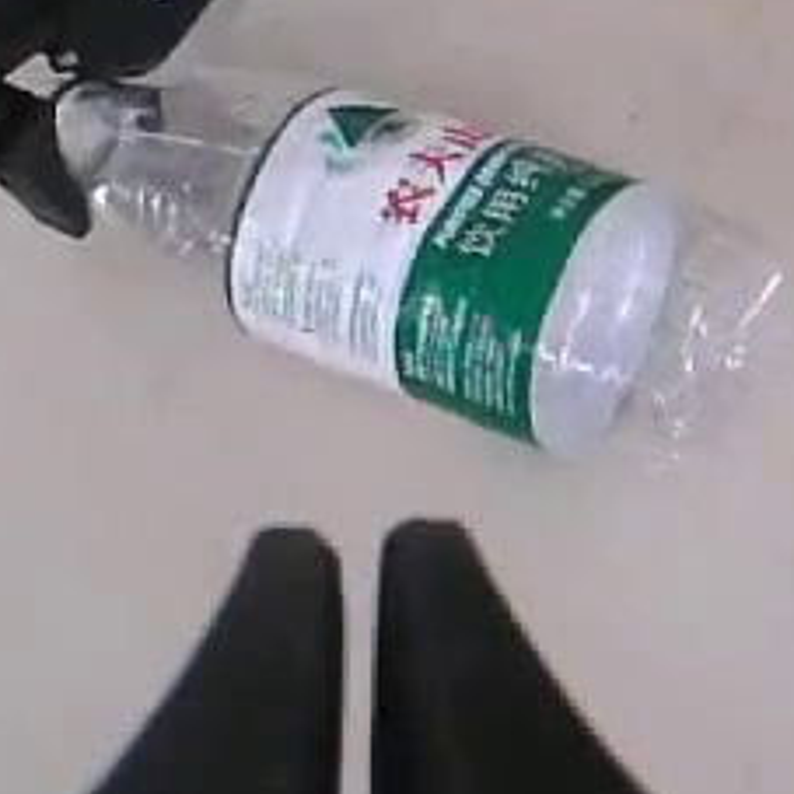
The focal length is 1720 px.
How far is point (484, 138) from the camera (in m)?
0.41
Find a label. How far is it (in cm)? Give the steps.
Pixel: (407, 243)
Endpoints: (366, 378), (462, 123)
Size in pixels = sqrt((462 - 366)^2 + (378 - 123)^2) = 272 px
Real size ≈ 6.5 cm
Depth = focal length * real size / size in pixels = 1720 * 6.5 / 272 = 41.1 cm
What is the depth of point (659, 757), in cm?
37.5
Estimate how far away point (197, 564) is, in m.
0.44
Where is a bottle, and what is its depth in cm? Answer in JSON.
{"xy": [515, 285], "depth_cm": 37.5}
